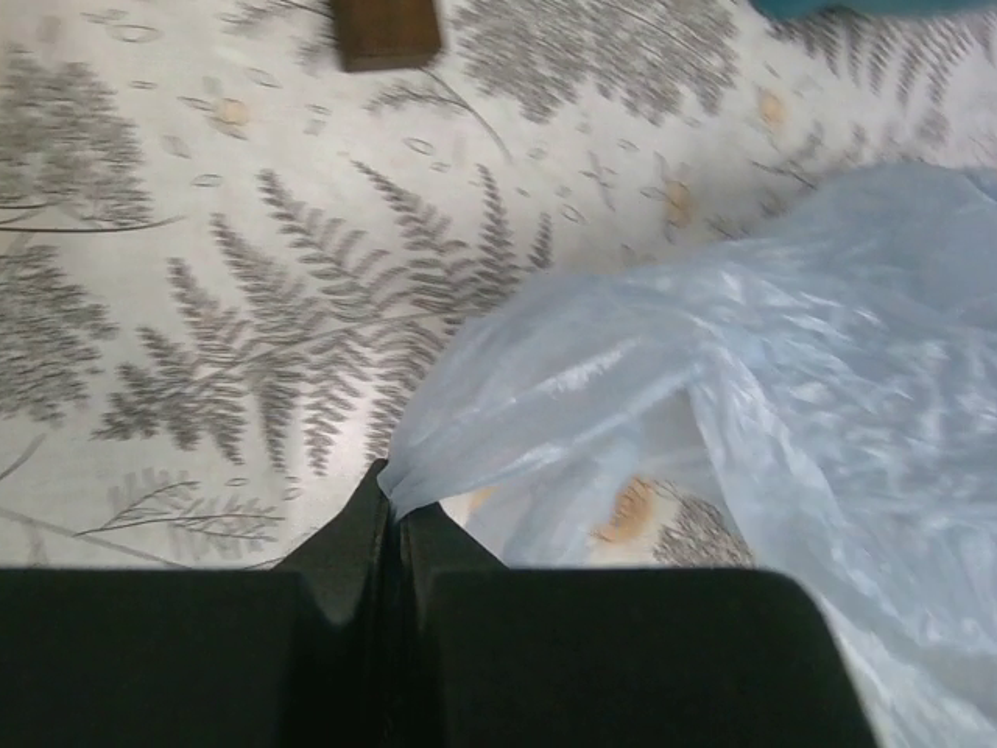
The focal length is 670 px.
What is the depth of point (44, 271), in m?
0.18
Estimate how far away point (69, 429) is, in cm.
18.2
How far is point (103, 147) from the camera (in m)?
0.18
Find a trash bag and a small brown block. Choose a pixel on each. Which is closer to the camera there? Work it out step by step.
Trash bag: pixel (846, 342), depth ≈ 22.5 cm
Small brown block: pixel (405, 39), depth ≈ 19.7 cm
Compare the depths: 19.7 < 22.5
Closer: small brown block
